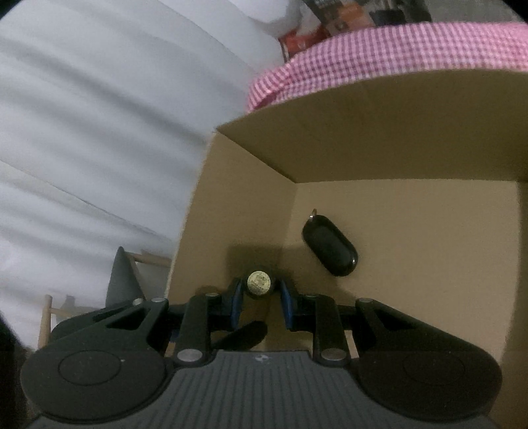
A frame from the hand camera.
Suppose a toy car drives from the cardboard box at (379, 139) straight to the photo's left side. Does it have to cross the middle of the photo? Yes.
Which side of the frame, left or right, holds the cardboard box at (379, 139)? Right.
